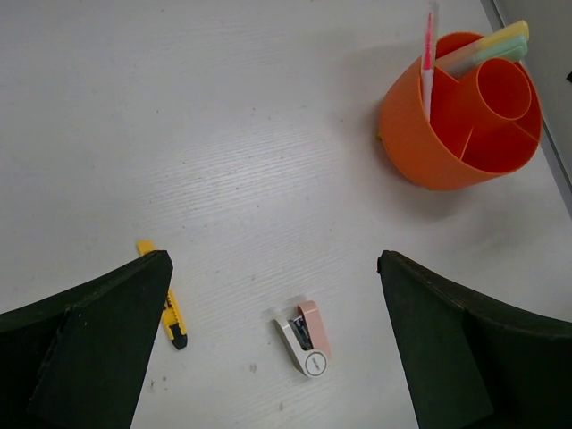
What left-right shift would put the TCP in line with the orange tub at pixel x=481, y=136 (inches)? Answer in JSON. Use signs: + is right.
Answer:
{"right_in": 7.8}
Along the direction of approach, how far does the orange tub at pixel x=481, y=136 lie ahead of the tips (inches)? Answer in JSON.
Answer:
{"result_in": 7.8}
